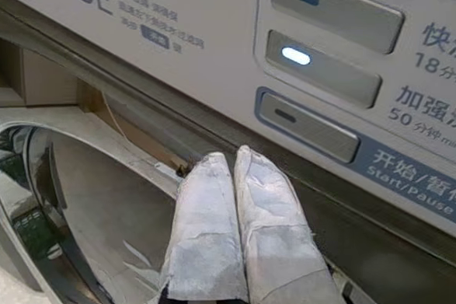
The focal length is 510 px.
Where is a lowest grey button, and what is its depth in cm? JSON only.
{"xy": [290, 117], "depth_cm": 13.7}
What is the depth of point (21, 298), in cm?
106.8
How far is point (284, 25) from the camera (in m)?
0.12
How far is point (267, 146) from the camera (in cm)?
15.2
